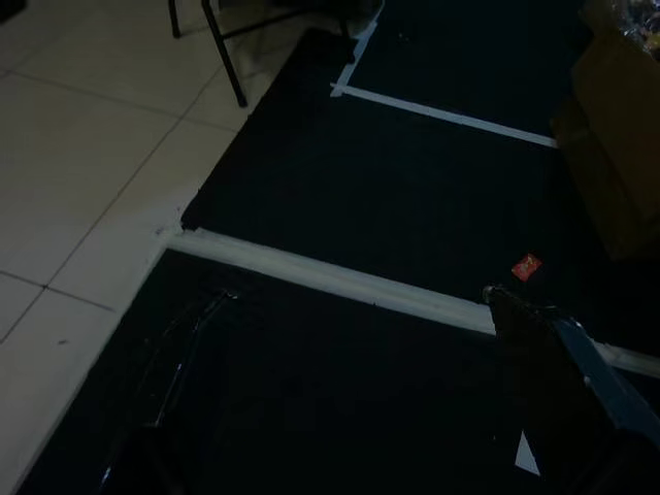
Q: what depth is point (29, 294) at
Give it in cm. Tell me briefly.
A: I'd say 86.4 cm.
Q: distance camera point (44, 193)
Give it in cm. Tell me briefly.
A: Point (44, 193) sits about 100.5 cm away.
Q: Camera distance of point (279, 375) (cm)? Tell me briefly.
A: Close to 79.7 cm.
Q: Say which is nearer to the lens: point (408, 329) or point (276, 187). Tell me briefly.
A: Point (408, 329) is nearer the lens.
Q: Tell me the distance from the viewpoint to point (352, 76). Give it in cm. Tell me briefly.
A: Looks like 132.1 cm.
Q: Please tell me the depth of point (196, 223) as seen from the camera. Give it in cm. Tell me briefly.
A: Approximately 97.5 cm.
